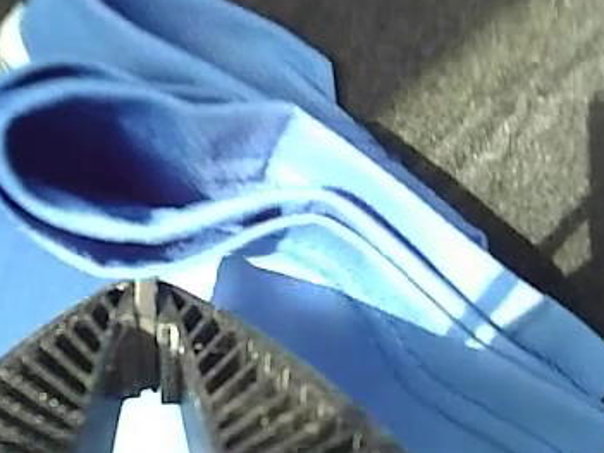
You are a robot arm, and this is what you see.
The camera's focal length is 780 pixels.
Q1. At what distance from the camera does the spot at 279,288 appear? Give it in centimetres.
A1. roughly 14.2 centimetres

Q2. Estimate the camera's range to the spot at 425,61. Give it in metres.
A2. roughly 0.143 metres

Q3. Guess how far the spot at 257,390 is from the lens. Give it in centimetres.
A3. roughly 10.3 centimetres

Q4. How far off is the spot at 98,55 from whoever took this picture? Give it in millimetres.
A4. roughly 129 millimetres

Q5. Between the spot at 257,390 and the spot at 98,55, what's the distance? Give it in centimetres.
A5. roughly 6.3 centimetres

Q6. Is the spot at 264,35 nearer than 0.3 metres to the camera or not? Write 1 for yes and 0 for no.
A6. 1

